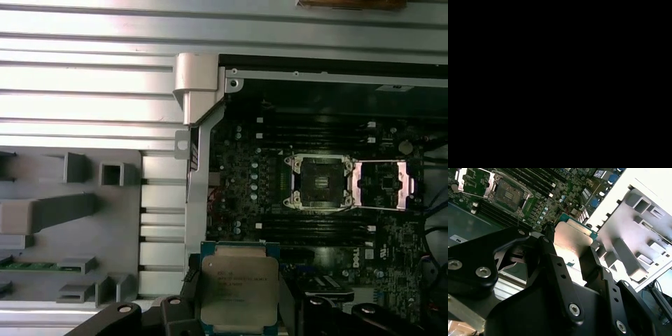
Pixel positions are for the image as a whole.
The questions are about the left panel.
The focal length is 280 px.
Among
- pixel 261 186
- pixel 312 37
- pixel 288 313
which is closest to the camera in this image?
pixel 288 313

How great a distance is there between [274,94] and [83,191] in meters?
0.280

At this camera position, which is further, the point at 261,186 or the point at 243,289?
the point at 261,186

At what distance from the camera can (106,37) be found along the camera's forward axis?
0.387 meters

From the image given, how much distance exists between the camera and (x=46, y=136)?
383 mm

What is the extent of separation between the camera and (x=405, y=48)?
0.401 m

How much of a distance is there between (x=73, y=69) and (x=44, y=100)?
5.9cm

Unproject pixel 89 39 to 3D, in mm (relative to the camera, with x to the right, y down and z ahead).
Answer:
(-188, -186, 386)

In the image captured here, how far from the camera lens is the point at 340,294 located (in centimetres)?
29.8

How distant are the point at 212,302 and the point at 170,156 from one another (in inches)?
10.23

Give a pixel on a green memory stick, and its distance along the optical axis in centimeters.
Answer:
(27, 264), 35.9 centimeters

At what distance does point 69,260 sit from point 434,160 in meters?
0.523

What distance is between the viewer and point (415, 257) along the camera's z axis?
0.373 meters

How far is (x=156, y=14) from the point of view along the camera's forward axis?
389 mm

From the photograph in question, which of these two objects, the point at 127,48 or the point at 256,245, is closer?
the point at 256,245

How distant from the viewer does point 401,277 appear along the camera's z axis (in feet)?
1.221

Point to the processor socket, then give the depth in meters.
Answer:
(319,182), 0.370 meters

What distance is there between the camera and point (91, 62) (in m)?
0.386

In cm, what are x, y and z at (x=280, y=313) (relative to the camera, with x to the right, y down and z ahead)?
(3.1, 7.5, 14.5)
